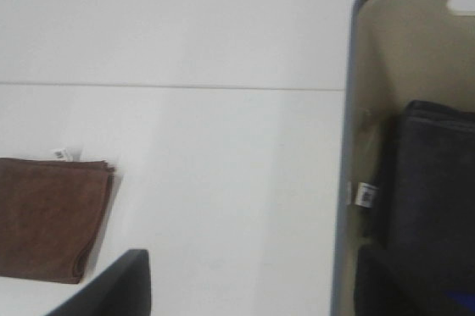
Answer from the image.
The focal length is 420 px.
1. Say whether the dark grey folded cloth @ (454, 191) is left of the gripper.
nope
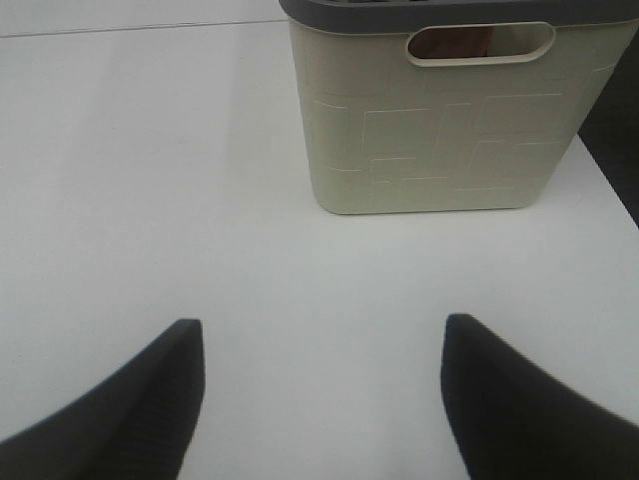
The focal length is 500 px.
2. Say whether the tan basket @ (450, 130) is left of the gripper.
nope
